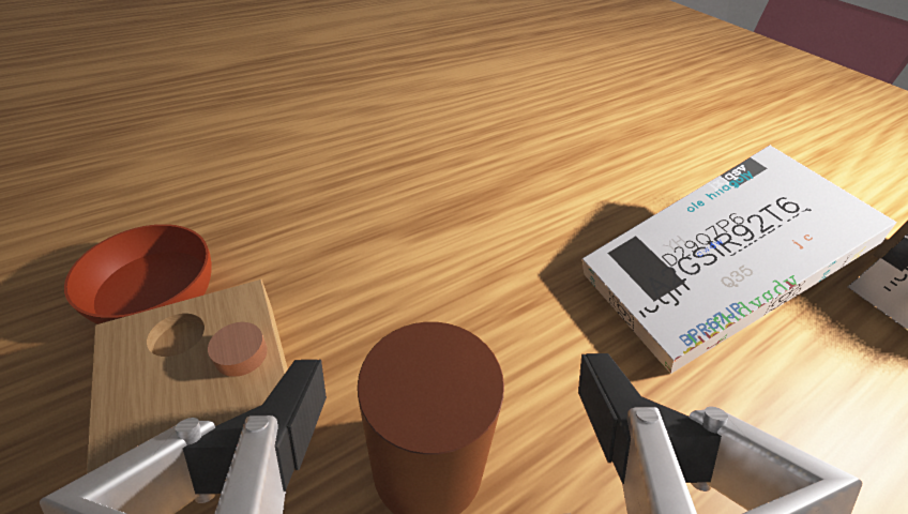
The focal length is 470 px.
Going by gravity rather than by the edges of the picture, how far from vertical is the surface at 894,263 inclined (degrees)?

22

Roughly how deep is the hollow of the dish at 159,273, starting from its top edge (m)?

0.019

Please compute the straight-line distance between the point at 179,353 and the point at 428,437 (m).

0.152

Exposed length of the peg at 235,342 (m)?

0.010

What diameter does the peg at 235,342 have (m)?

0.024

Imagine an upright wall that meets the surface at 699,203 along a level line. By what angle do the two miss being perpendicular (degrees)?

22

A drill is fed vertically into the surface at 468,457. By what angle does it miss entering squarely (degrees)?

90

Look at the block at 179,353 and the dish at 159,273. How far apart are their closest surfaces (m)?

0.005

